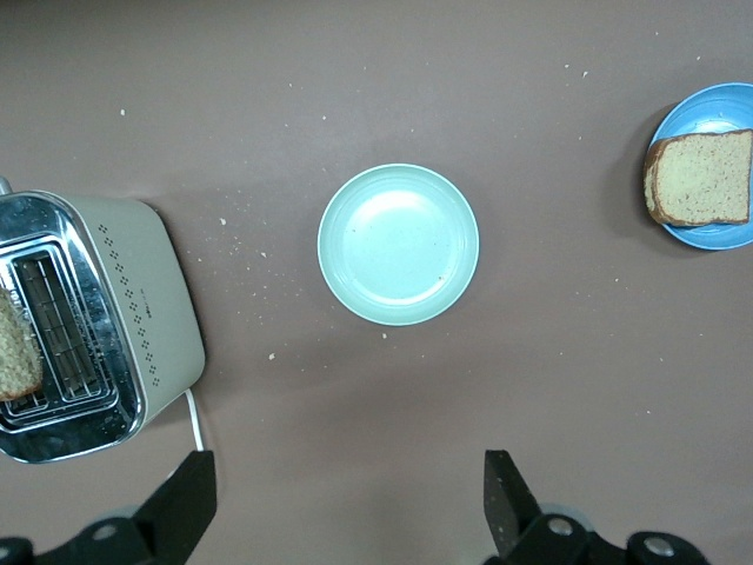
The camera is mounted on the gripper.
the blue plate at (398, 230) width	197 millimeters
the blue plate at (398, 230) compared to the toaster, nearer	the toaster
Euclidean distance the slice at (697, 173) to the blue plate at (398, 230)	361 millimeters
